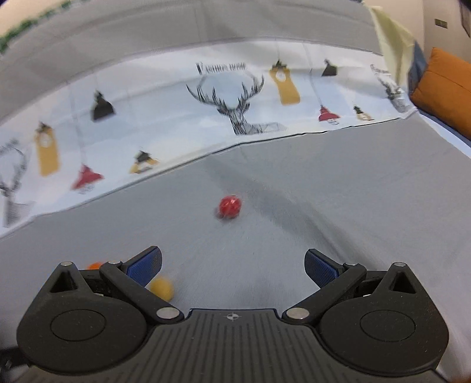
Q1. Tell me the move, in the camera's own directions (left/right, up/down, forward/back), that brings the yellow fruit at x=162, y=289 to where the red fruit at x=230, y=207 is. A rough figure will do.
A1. right: 7 centimetres, up: 8 centimetres and forward: 8 centimetres

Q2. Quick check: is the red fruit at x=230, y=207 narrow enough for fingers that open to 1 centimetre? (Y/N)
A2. N

